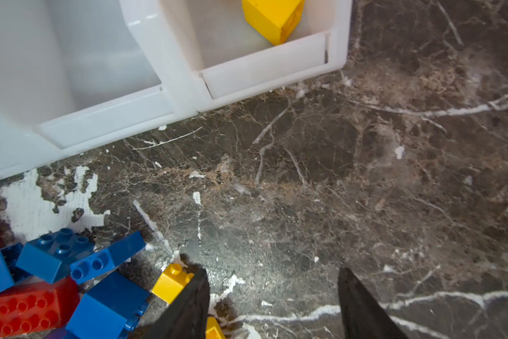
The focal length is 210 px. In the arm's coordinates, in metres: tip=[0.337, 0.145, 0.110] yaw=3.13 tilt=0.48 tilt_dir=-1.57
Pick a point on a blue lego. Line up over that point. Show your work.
Blue lego: pixel (107, 259)
Spot straight below the gripper: (274, 220)
Gap right in the picture: about -0.124 m
Gap up in the picture: about -0.019 m
Picture right, in the arm's axes = (cos(yaw), sin(yaw)) = (cos(3.13), sin(3.13)) = (-1.000, 0.012)
Picture up, in the arm's axes = (-sin(yaw), cos(yaw)) = (-0.012, -1.000)
Move = gap right * picture right + gap up * picture up = -0.124 * (-1.000, 0.012) + (-0.019) * (-0.012, -1.000) = (0.124, 0.018) m
Goal = tip + move = (0.337, 0.145) + (0.124, 0.018) = (0.461, 0.163) m
Distance to move = sqrt(0.124^2 + 0.018^2) = 0.125 m
Lined up to begin with (within 0.02 m)? 0.125 >= 0.02, so no
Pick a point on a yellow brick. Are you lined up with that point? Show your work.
Yellow brick: pixel (174, 279)
Spot straight below the gripper: (274, 220)
Gap right in the picture: about -0.084 m
Gap up in the picture: about -0.045 m
Picture right, in the arm's axes = (cos(yaw), sin(yaw)) = (cos(3.13), sin(3.13)) = (-1.000, 0.012)
Picture up, in the arm's axes = (-sin(yaw), cos(yaw)) = (-0.012, -1.000)
Move = gap right * picture right + gap up * picture up = -0.084 * (-1.000, 0.012) + (-0.045) * (-0.012, -1.000) = (0.085, 0.044) m
Goal = tip + move = (0.337, 0.145) + (0.085, 0.044) = (0.422, 0.189) m
Distance to move = sqrt(0.085^2 + 0.044^2) = 0.096 m
Lined up (within 0.02 m)? 0.096 >= 0.02, so no
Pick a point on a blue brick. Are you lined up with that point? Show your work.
Blue brick: pixel (48, 255)
Spot straight below the gripper: (274, 220)
Gap right in the picture: about -0.176 m
Gap up in the picture: about -0.020 m
Picture right, in the arm's axes = (cos(yaw), sin(yaw)) = (cos(3.13), sin(3.13)) = (-1.000, 0.012)
Picture up, in the arm's axes = (-sin(yaw), cos(yaw)) = (-0.012, -1.000)
Move = gap right * picture right + gap up * picture up = -0.176 * (-1.000, 0.012) + (-0.020) * (-0.012, -1.000) = (0.176, 0.018) m
Goal = tip + move = (0.337, 0.145) + (0.176, 0.018) = (0.513, 0.163) m
Distance to move = sqrt(0.176^2 + 0.018^2) = 0.177 m
Lined up (within 0.02 m)? 0.177 >= 0.02, so no
